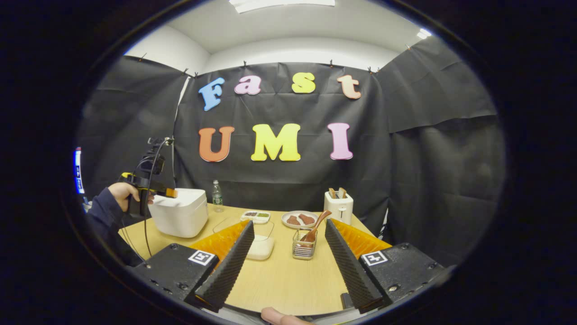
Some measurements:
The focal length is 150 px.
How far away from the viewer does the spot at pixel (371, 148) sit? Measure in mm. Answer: Estimated at 991 millimetres.
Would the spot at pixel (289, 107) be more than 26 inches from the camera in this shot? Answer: Yep
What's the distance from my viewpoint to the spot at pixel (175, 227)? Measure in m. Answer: Close to 0.392 metres.
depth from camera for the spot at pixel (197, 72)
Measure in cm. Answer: I'd say 96.6 centimetres.
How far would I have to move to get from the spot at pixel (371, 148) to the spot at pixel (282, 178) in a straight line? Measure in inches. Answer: Somewhere around 29.2 inches.
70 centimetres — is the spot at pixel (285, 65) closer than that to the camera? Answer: Nope
